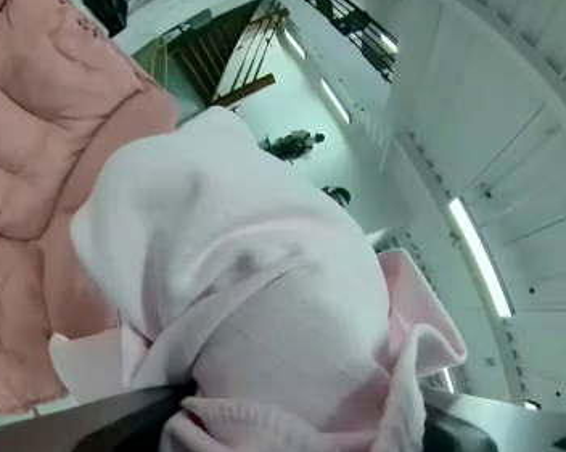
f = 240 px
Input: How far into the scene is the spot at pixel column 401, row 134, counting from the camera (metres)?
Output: About 2.914m.
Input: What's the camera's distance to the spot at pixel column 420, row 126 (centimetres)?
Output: About 259.9cm.
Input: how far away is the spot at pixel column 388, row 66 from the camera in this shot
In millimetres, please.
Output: About 3379mm.
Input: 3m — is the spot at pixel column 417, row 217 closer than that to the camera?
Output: No.
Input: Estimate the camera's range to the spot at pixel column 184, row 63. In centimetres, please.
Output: About 301.3cm.
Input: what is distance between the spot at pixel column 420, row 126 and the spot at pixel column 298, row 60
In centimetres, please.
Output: About 334.6cm.
